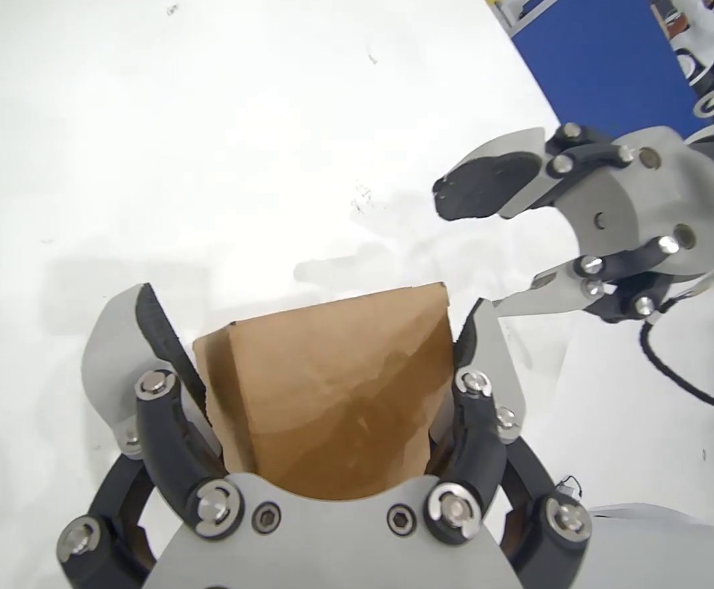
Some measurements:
Identify whichever of the spot at (667, 254) and the carton at (322, 389) lies farther from the camera.
(a) the carton at (322, 389)
(b) the spot at (667, 254)
b
Identify whichever of the spot at (47, 317) and the spot at (468, 309) lies farther from the camera.
(a) the spot at (47, 317)
(b) the spot at (468, 309)
b
Identify whichever of the spot at (478, 58) and the spot at (541, 16) lies farther from the camera.
(a) the spot at (478, 58)
(b) the spot at (541, 16)
b
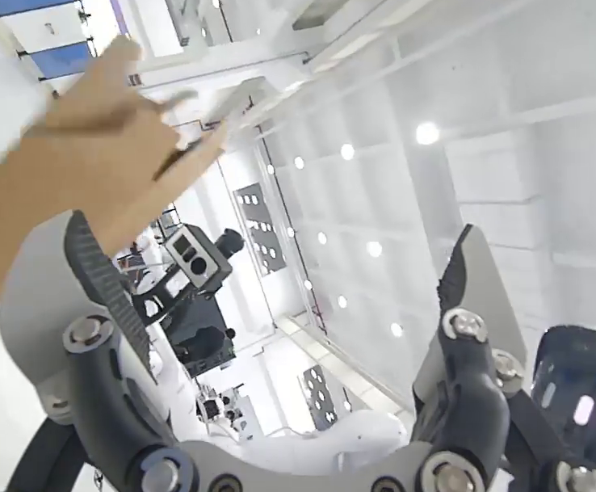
Identify whichever of the spot at (338, 338) and the spot at (320, 93) lies farther from the camera.
(a) the spot at (338, 338)
(b) the spot at (320, 93)
a
Identify whichever of the spot at (450, 55) and the spot at (309, 77) lies farther from the camera.
(a) the spot at (450, 55)
(b) the spot at (309, 77)
b
Identify whichever of the spot at (415, 321) and the spot at (334, 284) lies farther from the camera.
(a) the spot at (415, 321)
(b) the spot at (334, 284)
b
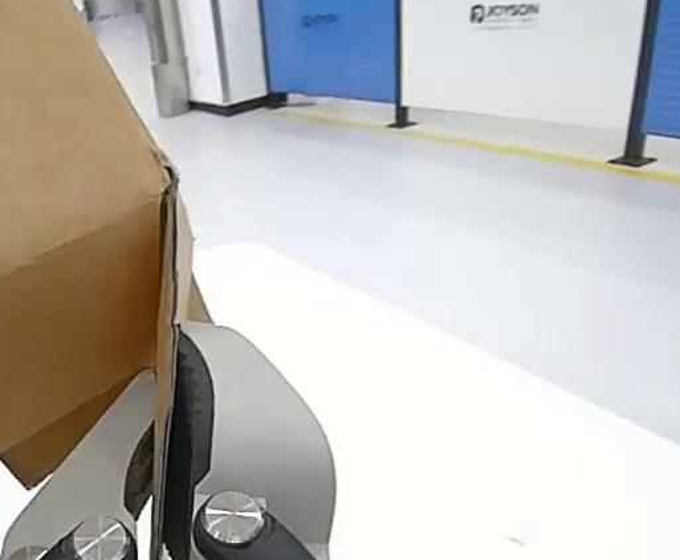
Identify whichever of the spot at (558, 261) and the spot at (298, 53) lies farther from the camera.
(a) the spot at (298, 53)
(b) the spot at (558, 261)
a
Identify whichever of the spot at (472, 318) and the spot at (643, 176) lies farther from the camera.
(a) the spot at (472, 318)
(b) the spot at (643, 176)
b
Identify whichever of the spot at (530, 397) and the spot at (581, 224) lies farther from the camera.
(a) the spot at (530, 397)
(b) the spot at (581, 224)
b
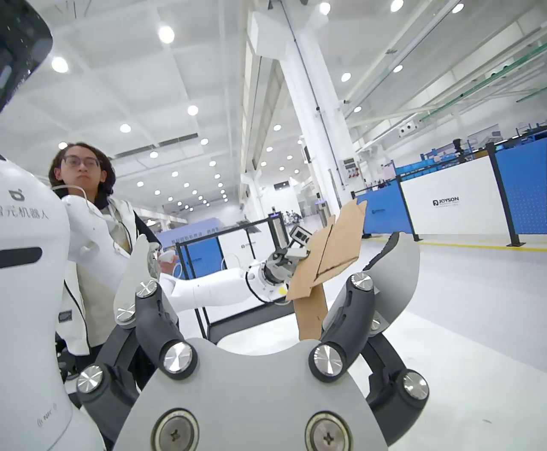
Identify whichever of the spot at (401, 342) and the spot at (258, 333) lies farther from the camera.
(a) the spot at (401, 342)
(b) the spot at (258, 333)
b
Identify whichever of the spot at (361, 374) and the spot at (230, 161) lies farther from the camera.
(a) the spot at (230, 161)
(b) the spot at (361, 374)
a
Identify whichever of the spot at (456, 378) and the spot at (445, 211) lies farther from the camera.
(a) the spot at (456, 378)
(b) the spot at (445, 211)
b
